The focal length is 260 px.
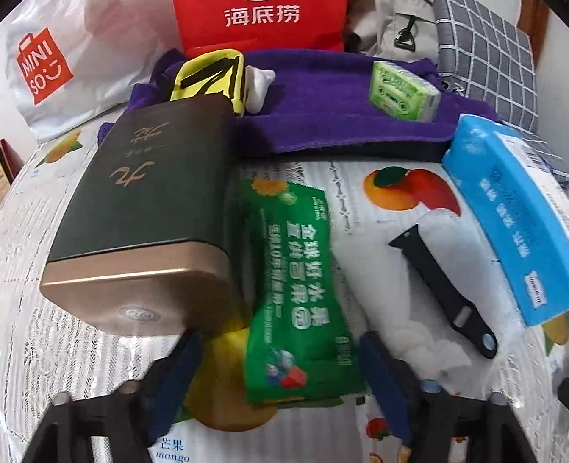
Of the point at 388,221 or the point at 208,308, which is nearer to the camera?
the point at 208,308

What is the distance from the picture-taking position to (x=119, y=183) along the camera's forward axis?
3.51 inches

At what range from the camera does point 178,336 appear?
114 mm

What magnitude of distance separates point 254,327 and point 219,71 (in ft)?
0.73

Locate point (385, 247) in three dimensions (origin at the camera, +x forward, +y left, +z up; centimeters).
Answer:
(13.1, -5.4, -0.8)

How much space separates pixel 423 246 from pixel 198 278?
0.13 meters

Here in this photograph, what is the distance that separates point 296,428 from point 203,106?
0.16 m

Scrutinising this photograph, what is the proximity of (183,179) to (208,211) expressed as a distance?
1.9 cm

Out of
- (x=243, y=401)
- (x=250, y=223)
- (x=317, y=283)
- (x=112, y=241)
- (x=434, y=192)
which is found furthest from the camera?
(x=434, y=192)

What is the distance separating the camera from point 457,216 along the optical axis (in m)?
0.17

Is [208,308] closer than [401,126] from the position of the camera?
Yes

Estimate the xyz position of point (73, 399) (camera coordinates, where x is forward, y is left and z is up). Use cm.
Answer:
(8.4, 11.7, -8.6)

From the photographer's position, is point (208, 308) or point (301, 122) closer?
point (208, 308)

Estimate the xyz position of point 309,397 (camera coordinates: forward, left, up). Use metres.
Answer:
(0.095, -0.011, -0.071)

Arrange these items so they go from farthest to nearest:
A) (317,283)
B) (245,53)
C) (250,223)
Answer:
1. (245,53)
2. (250,223)
3. (317,283)

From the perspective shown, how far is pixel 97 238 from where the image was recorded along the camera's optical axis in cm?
7.3

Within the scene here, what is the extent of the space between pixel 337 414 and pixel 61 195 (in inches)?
11.11

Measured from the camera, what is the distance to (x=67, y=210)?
8.5 cm

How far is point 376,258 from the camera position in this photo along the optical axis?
128 millimetres

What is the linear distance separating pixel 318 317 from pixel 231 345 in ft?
0.14

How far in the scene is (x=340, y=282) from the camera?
0.430 feet

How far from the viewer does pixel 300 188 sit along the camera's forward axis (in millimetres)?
166

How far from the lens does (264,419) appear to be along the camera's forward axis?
0.298 feet
